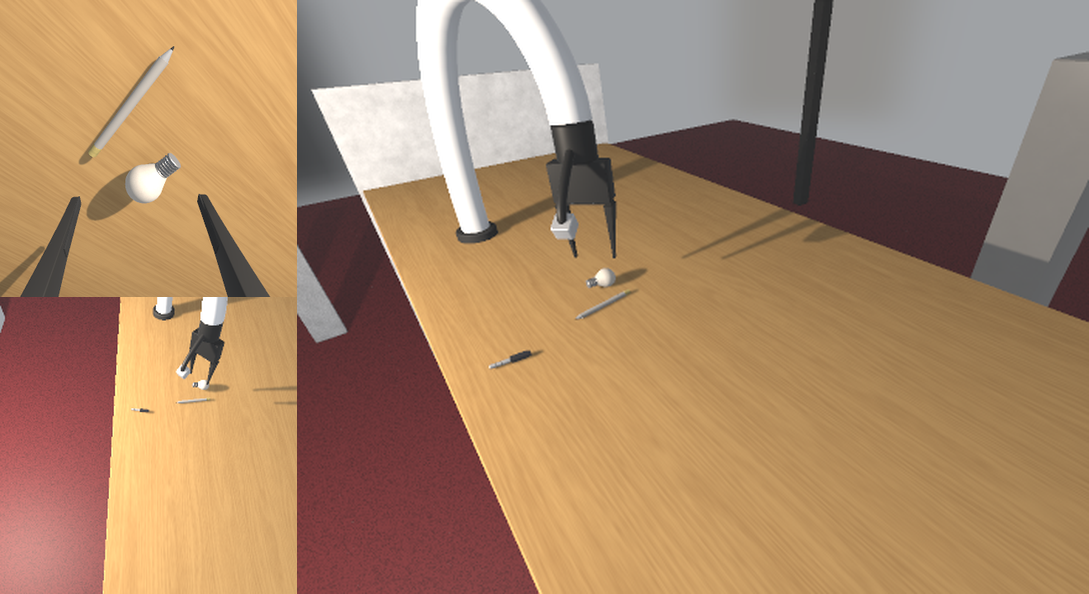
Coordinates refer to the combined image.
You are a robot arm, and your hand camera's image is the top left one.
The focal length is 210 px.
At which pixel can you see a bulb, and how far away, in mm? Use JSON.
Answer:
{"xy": [150, 178], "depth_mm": 188}

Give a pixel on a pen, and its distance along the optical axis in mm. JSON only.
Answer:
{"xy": [131, 102], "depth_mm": 171}

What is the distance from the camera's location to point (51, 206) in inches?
9.42

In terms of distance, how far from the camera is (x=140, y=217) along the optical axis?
0.836 ft

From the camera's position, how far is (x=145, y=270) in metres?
0.312

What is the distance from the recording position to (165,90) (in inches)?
6.92

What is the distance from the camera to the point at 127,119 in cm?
18.8

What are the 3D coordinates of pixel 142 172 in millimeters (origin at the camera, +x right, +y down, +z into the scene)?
(-6, 20, 191)

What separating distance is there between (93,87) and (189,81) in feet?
0.260

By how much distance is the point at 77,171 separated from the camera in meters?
0.215

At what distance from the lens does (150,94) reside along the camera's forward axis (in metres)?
0.177

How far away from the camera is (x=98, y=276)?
0.316 meters

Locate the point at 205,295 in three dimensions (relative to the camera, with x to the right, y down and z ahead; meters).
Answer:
(0.085, 0.223, 0.352)
